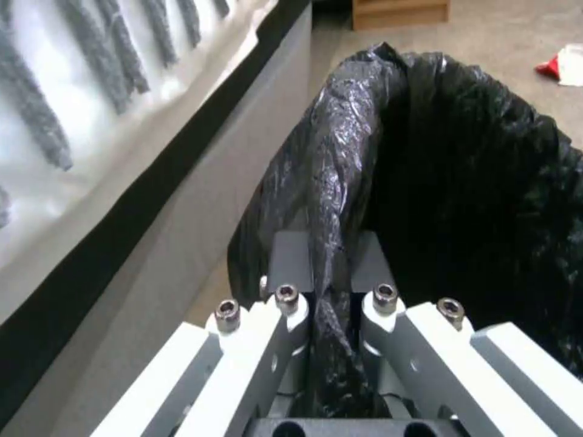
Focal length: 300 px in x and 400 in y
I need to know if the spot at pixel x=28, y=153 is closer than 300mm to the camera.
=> Yes
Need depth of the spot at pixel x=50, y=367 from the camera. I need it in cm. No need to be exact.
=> Approx. 31cm
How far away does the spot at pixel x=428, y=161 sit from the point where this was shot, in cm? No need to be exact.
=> Approx. 18cm
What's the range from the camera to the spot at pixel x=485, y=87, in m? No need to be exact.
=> Approx. 0.16m
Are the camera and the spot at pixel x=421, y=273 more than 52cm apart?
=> No
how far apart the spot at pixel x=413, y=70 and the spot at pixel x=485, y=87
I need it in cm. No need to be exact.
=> Approx. 4cm
